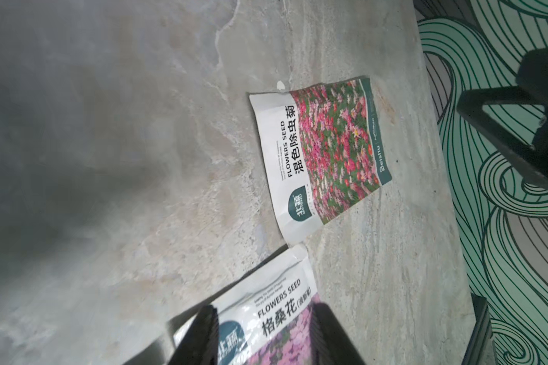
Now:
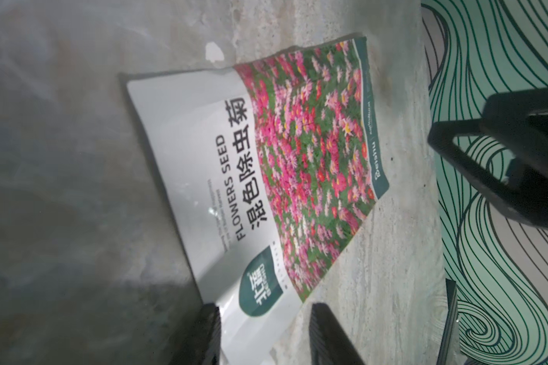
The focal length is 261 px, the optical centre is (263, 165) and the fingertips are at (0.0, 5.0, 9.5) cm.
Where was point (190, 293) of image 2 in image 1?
[267, 193]
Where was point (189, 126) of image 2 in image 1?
[270, 115]
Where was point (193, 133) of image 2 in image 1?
[271, 118]
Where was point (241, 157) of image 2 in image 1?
[291, 134]
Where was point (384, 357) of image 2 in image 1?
[394, 312]
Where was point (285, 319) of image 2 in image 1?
[313, 228]
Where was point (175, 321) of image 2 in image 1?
[260, 204]
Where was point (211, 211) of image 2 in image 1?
[277, 156]
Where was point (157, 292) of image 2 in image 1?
[254, 186]
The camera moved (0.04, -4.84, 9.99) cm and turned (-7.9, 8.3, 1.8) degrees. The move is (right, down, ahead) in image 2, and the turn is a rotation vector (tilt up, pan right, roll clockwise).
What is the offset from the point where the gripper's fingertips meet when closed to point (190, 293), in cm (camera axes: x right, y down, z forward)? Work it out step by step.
In image 1: (267, 193)
Lens distortion: small
Without the rotation = (267, 193) rotated by (7.9, -8.3, -1.8) degrees = (229, 157)
Disparity in y = 157 - 293 = -136 px
Pixels from centre = 157 - 165 = -8 px
Depth = (focal length * move down - pixels from centre * move ahead) / disparity = (261 * (-4.84) - (-8) * 9.99) / (-136) = (-1263.24 - (-79.92)) / (-136) = -1183.32 / (-136) = 8.7 cm
Right of the camera: about -2.4 cm
Down from the camera: about 4.0 cm
Offset = (right, down, depth) - fingertips = (-2.4, 4.0, 8.7) - (0.0, 5.0, 9.5) = (-2.4, -1.0, -0.8) cm
Is that point where the fingertips would close? maybe
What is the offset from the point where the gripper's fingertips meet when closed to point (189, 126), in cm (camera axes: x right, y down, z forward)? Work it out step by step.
In image 1: (270, 115)
Lens distortion: small, but non-square pixels can throw off triangulation
Estimated depth: about 8.8 cm
Right of the camera = (x - centre x) * depth / focal length = (189 - 263) * 8.8 / 261 = -2.5 cm
Down from the camera = (y - centre y) * depth / focal length = (126 - 165) * 8.8 / 261 = -1.3 cm
Offset = (right, down, depth) - fingertips = (-2.5, -1.3, 8.8) - (0.0, 5.0, 9.5) = (-2.5, -6.3, -0.7) cm
Is that point where the fingertips would close? no
